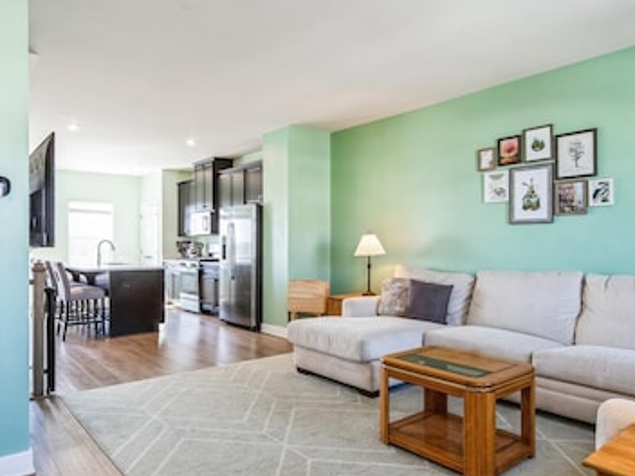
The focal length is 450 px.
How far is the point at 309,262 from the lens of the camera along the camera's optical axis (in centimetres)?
579

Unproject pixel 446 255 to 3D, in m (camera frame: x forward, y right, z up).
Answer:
(4.76, 1.31, -0.18)

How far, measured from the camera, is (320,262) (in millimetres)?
5915

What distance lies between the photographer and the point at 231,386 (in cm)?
362

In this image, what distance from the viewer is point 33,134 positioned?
5.83 m

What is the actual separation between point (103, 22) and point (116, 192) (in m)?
6.76

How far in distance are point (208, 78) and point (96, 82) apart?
1.03 meters

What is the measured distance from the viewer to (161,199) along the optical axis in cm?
864

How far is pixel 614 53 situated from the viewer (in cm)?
369

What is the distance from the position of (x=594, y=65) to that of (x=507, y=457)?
310 cm

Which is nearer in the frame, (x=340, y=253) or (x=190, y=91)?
(x=190, y=91)

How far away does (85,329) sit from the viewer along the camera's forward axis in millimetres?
5997

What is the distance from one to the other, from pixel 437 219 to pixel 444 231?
16 cm

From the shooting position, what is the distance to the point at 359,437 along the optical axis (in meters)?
2.74

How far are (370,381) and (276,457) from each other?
3.81 ft

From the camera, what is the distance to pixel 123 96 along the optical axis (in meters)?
4.39

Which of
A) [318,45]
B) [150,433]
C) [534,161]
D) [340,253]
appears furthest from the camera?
[340,253]

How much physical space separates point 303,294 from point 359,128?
2.17 metres

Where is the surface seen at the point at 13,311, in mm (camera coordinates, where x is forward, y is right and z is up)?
(2206, -1569, -377)

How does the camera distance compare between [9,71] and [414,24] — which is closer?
[9,71]

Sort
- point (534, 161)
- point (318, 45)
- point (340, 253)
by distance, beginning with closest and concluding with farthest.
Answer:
point (318, 45) → point (534, 161) → point (340, 253)

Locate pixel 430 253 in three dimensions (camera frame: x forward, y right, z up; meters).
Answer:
(4.90, 1.17, -0.17)

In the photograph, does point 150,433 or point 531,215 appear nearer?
point 150,433
